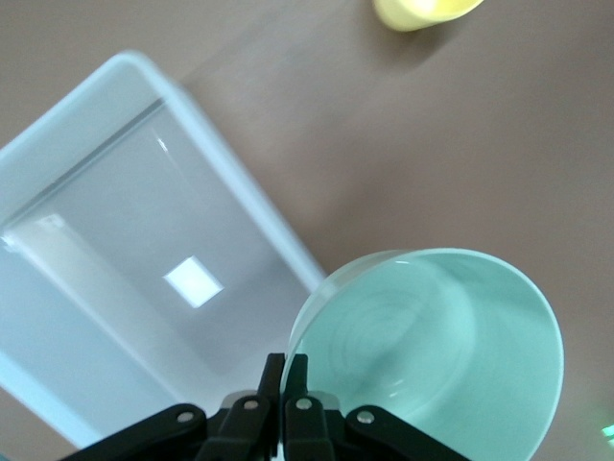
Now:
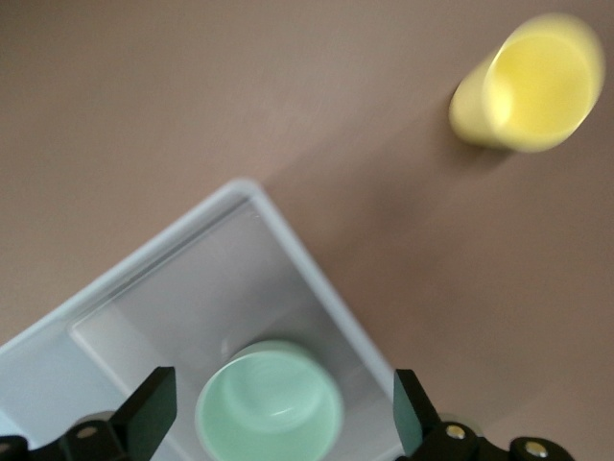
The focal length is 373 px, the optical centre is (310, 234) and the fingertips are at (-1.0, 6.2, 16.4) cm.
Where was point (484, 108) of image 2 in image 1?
out of view
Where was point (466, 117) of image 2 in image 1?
[387, 7]
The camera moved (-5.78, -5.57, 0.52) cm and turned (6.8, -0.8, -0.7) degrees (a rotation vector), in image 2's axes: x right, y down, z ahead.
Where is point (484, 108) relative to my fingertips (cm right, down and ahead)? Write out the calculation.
In image 1: out of view, so can't triangulate
Depth by eye ≈ 26.5 cm
Right of the camera ≈ 12.5 cm
Down from the camera ≈ -9.1 cm
Offset = (right, down, depth) - fingertips = (12.5, -9.1, 26.5) - (-1.0, 6.2, 16.4) = (13.5, -15.3, 10.1) cm
Would the fingertips close on that exact spot? no
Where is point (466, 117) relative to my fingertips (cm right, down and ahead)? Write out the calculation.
In image 1: (387, 7)
Lens distortion: small
Without the rotation = (387, 7) rotated by (-6.8, 0.8, 0.7) degrees = (390, 64)
Shift in x = 390 - 466 = -76 px
Pixels from centre = 390 - 310 = 80 px
Depth = (focal length · move right - pixels from centre · move ahead) / shift = (373 · (-5.78) - 80 · 0.52) / (-76) = (-2155.94 - 41.6) / (-76) = -2197.54 / (-76) = 28.9 cm
Right of the camera = (x - centre x) · depth / focal length = (466 - 310) · 28.9 / 373 = 12.1 cm
Down from the camera = (y - centre y) · depth / focal length = (117 - 234) · 28.9 / 373 = -9.1 cm
Offset = (right, down, depth) - fingertips = (12.1, -9.1, 28.9) - (-1.0, 6.2, 16.4) = (13.1, -15.3, 12.5) cm
Would the fingertips close on that exact spot? no
